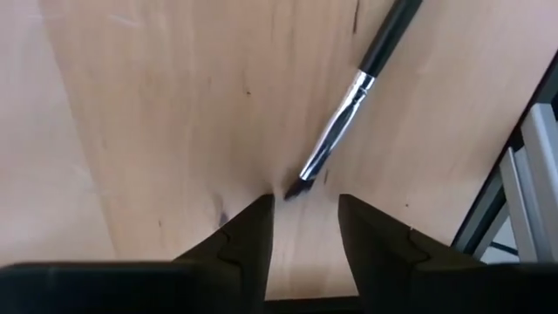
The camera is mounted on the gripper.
fingertip centering move for the thin dark-handled brush: right 2 centimeters, up 6 centimeters
fingertip centering move for the silver ferrule: right 1 centimeter, up 4 centimeters
